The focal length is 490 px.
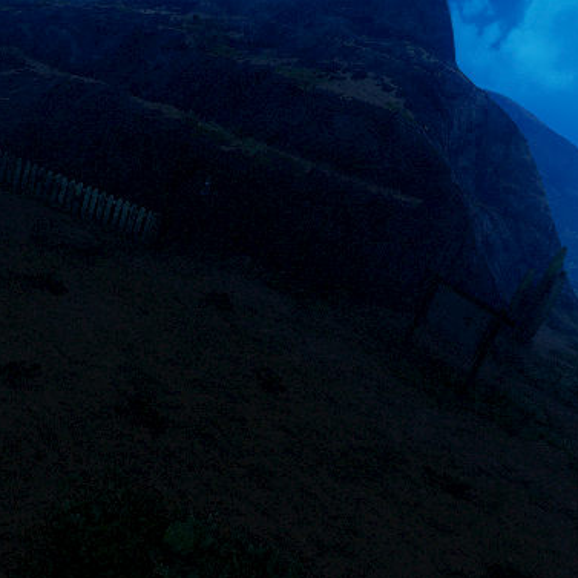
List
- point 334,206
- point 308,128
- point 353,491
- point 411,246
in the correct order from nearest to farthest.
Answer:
1. point 353,491
2. point 334,206
3. point 411,246
4. point 308,128

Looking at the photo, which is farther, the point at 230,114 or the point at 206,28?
the point at 206,28

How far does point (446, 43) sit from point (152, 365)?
39.3 metres

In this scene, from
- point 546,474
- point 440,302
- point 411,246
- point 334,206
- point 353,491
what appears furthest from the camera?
point 411,246

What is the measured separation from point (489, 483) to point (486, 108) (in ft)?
109

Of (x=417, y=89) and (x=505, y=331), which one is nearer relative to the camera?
(x=505, y=331)

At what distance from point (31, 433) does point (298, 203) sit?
39.9 ft

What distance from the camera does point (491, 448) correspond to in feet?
31.3

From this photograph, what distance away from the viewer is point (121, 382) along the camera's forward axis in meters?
7.02

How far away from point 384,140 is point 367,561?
692 inches

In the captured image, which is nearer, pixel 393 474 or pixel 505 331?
pixel 393 474

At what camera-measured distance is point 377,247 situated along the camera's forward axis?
57.2 ft

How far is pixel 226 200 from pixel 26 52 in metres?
18.2

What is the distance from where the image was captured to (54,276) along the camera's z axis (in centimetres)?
982

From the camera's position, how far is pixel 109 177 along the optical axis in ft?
52.7

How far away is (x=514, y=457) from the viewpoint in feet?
31.3

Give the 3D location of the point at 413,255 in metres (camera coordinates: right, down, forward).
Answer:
(4.61, -1.25, 18.33)

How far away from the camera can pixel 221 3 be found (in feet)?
115

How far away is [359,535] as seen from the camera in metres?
5.84

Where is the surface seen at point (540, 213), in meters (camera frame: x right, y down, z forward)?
(18.38, -5.48, 36.30)

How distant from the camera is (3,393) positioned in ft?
19.3

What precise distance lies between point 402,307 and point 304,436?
426 inches

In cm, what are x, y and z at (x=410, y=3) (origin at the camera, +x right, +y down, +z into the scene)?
(907, -2135, 3712)
